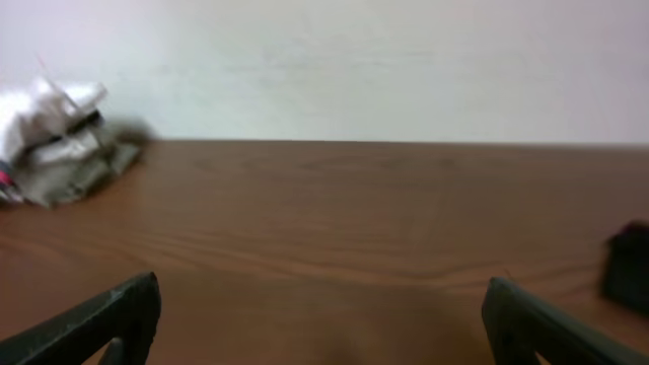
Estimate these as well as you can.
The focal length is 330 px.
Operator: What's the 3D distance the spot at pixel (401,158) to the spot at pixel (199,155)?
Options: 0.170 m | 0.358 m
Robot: 0.358 m
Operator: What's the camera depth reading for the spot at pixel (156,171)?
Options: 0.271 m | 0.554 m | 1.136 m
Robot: 0.554 m
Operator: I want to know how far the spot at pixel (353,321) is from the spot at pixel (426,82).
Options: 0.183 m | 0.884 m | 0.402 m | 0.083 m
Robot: 0.402 m
